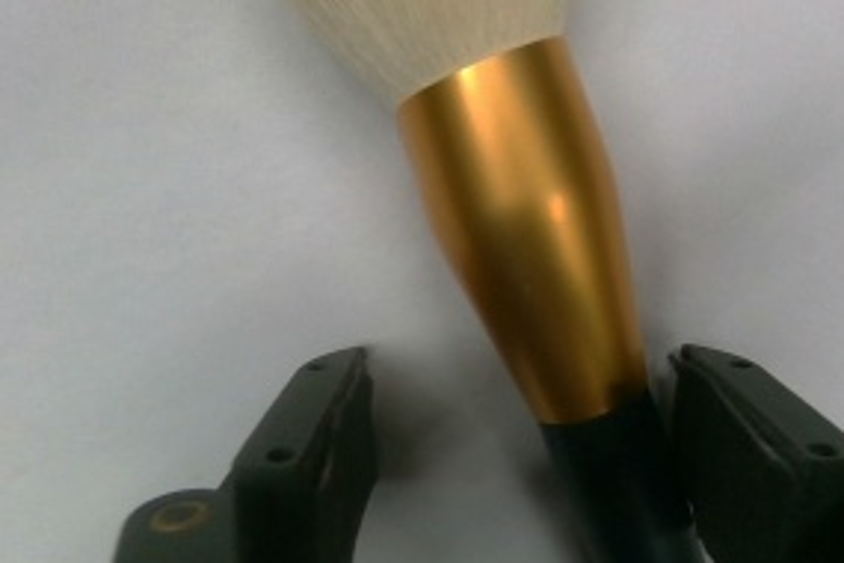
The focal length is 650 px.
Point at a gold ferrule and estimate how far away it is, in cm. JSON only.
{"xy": [498, 125], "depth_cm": 6.6}
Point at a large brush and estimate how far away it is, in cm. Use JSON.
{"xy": [463, 60], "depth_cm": 6.9}
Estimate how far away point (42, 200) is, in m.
0.100
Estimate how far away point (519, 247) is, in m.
0.070
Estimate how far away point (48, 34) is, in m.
0.096
